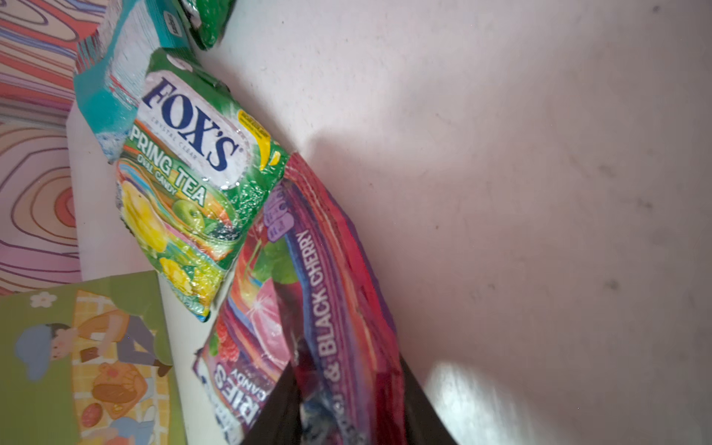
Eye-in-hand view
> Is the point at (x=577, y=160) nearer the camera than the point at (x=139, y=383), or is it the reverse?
point at (x=577, y=160)
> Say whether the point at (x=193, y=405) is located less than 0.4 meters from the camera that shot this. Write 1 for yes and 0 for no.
1
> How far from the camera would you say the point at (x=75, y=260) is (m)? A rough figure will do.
0.56
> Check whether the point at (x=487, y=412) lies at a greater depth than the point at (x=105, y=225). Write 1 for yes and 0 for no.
0
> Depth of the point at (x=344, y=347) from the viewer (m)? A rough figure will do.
0.07
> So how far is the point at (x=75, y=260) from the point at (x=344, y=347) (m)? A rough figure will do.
0.79
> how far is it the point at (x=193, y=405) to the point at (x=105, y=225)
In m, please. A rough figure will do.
0.32
